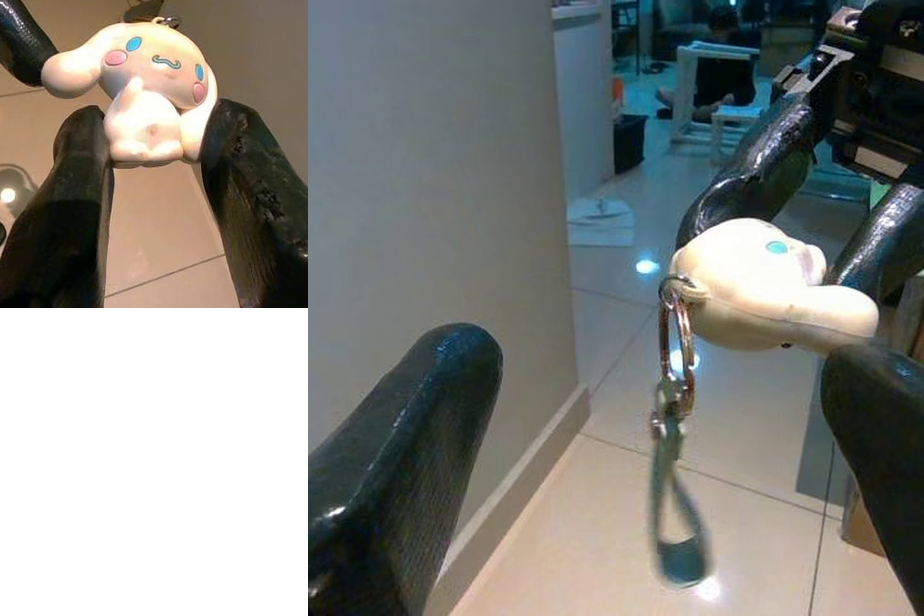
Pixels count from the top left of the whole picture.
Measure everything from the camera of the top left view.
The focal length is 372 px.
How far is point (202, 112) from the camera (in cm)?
9.1
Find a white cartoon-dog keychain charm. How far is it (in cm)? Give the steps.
Pixel: (146, 86)
Edges: (92, 36), (199, 149)
Size in pixels = sqrt((199 - 92)^2 + (149 - 36)^2) = 156 px
Physical size ≈ 4.0 cm
Distance = focal length * physical size / size in pixels = 372 * 4.0 / 156 = 9.5 cm
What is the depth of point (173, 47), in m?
0.093
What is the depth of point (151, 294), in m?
0.800
